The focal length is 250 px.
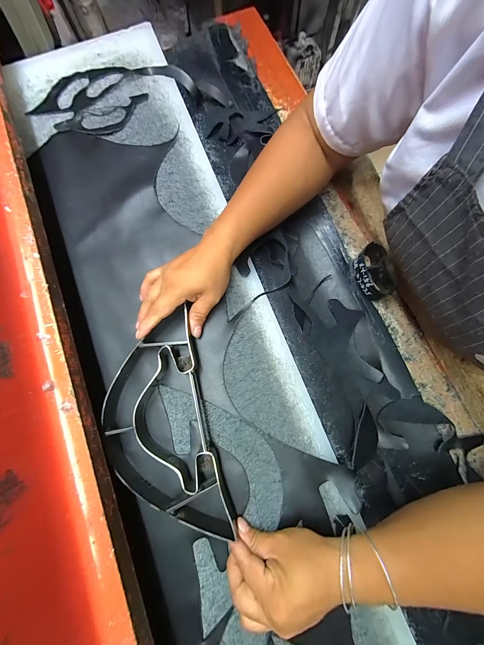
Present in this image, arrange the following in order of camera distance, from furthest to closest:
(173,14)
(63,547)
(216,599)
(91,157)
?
(173,14) → (91,157) → (216,599) → (63,547)

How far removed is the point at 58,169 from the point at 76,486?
1.515ft

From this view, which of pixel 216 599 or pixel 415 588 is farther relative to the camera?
pixel 216 599

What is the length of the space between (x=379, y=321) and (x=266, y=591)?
0.334 metres

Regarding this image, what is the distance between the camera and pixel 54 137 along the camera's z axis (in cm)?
40.6

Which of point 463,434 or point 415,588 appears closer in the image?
point 415,588

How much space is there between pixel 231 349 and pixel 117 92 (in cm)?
49.2

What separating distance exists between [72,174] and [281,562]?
0.593m

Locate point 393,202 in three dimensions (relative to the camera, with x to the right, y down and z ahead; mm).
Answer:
(153, -122, 249)

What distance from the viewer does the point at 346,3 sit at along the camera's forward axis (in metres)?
1.531

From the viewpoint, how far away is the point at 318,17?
1.556m

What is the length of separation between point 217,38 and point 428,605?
2.830 ft

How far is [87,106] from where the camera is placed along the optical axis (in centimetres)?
41.9

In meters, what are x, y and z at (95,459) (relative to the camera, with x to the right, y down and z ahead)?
(-0.150, 0.140, 0.252)

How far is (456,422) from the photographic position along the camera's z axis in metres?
0.324

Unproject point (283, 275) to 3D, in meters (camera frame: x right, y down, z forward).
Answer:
(0.067, -0.076, 0.394)

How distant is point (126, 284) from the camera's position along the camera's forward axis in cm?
35.0

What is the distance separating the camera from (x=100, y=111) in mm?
420

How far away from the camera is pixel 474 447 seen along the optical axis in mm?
316

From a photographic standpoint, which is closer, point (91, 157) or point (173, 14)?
point (91, 157)

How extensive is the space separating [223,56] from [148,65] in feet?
0.459

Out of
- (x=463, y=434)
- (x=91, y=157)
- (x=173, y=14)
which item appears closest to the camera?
(x=463, y=434)

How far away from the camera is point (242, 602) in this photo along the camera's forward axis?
237mm
